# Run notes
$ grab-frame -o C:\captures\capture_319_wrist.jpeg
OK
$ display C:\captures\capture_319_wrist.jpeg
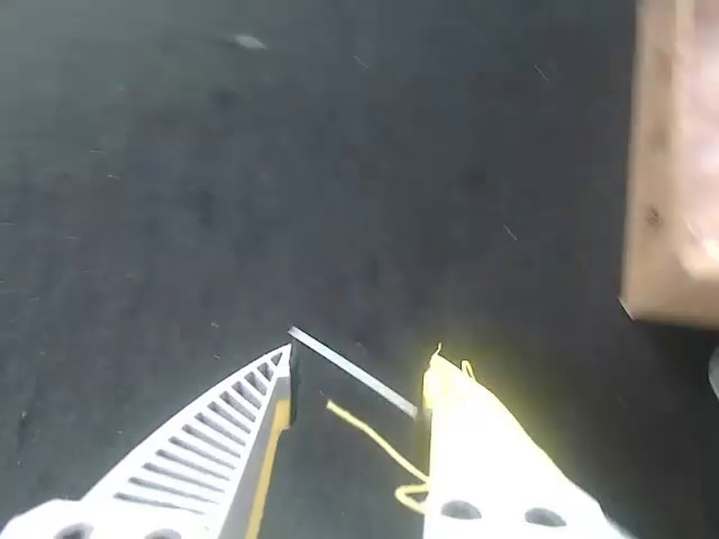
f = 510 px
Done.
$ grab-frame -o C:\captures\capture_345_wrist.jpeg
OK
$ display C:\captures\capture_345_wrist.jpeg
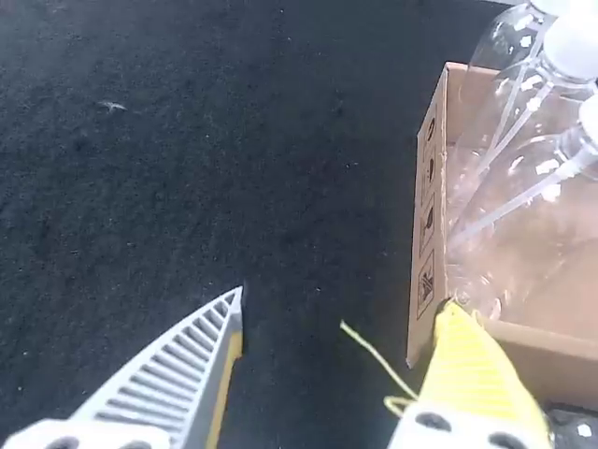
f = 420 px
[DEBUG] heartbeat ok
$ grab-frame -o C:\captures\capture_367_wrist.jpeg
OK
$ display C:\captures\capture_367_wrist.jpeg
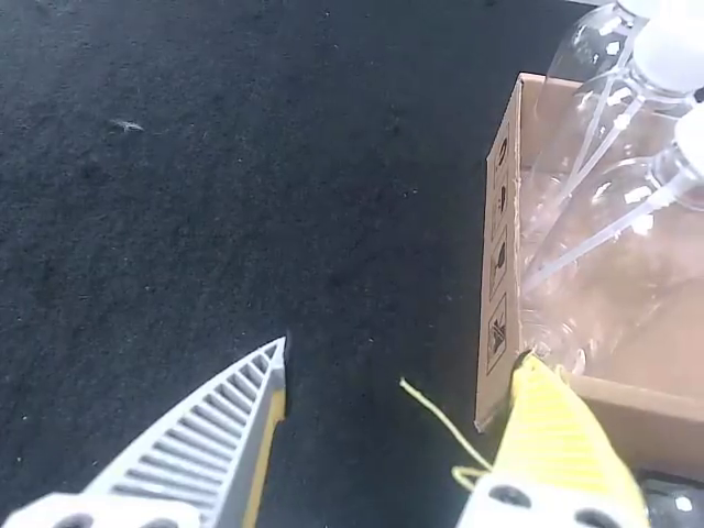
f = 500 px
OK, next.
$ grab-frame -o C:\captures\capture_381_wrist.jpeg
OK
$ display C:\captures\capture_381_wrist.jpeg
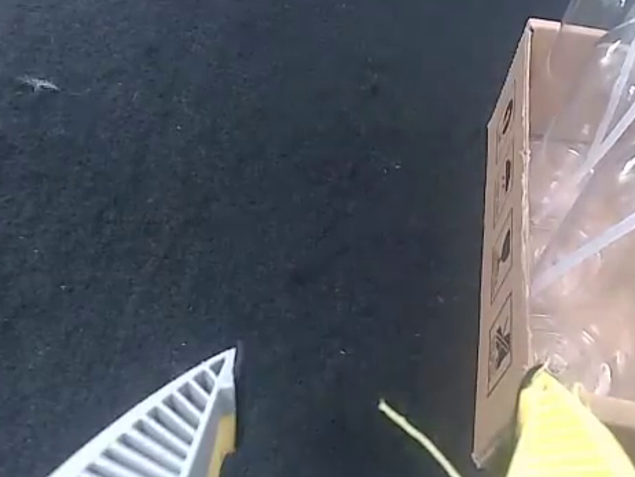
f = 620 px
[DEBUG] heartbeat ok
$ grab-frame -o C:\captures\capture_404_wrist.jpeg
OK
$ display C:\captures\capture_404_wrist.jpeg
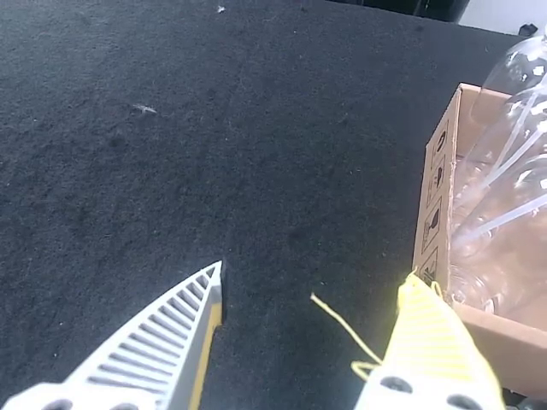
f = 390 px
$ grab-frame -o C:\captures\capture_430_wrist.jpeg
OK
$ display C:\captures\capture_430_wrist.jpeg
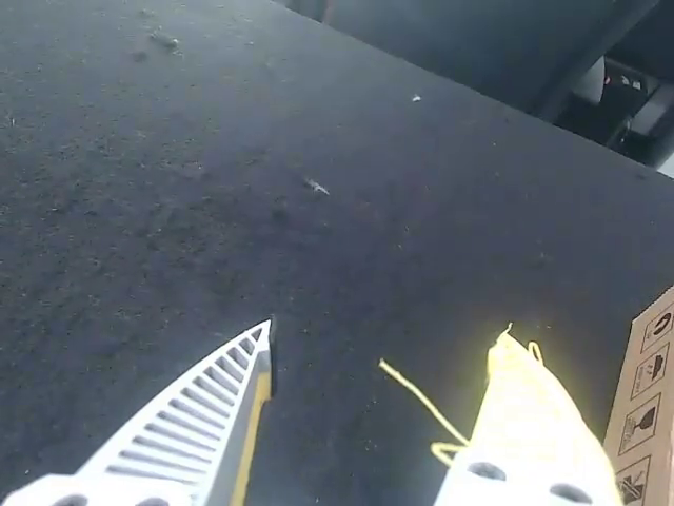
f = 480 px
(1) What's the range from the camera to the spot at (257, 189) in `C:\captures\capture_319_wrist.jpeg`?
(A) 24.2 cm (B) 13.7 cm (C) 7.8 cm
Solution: A
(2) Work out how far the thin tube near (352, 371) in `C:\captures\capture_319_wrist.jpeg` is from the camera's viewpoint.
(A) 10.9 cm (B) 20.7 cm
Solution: B
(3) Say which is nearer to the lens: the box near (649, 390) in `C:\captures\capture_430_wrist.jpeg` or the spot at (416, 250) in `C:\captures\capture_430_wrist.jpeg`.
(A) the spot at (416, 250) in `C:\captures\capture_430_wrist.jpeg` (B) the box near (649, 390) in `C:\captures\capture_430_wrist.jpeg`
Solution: B
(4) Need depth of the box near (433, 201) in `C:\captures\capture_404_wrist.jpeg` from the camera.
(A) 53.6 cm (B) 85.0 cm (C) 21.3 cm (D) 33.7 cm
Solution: C
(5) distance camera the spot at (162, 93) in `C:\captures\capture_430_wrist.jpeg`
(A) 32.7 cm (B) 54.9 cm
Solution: A
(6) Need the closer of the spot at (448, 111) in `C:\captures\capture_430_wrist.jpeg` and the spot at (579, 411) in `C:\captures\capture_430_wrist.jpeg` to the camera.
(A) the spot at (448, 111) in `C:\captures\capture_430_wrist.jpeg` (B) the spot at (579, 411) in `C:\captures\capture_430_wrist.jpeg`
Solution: B
